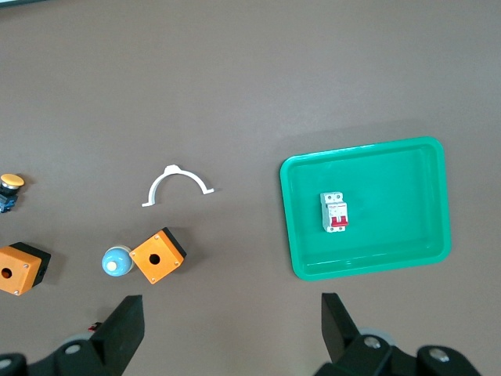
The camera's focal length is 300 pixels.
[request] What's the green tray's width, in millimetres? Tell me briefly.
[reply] Looks like 332 mm.
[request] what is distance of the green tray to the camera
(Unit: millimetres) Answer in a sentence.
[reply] That's 634 mm.
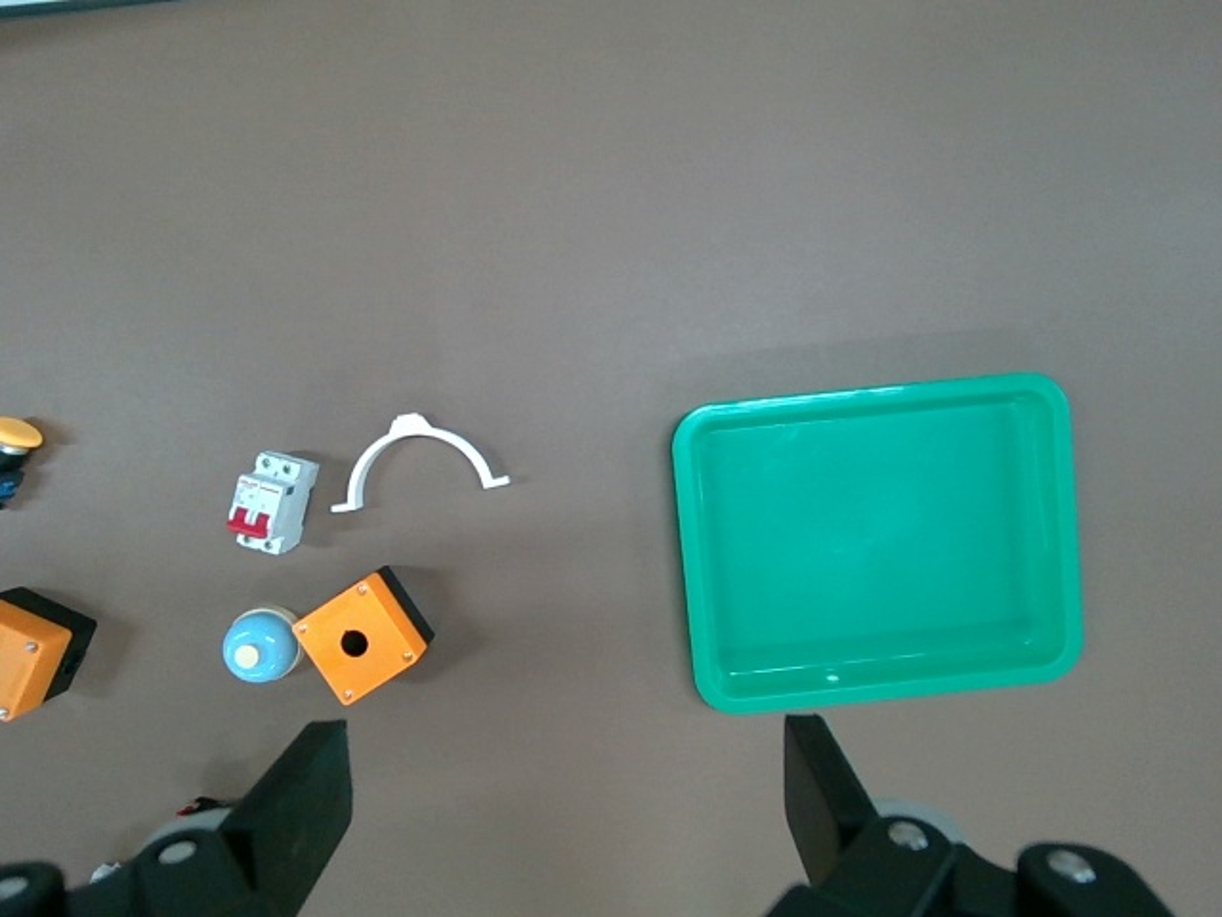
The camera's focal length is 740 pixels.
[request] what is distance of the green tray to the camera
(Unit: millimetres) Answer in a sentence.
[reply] That's 639 mm.
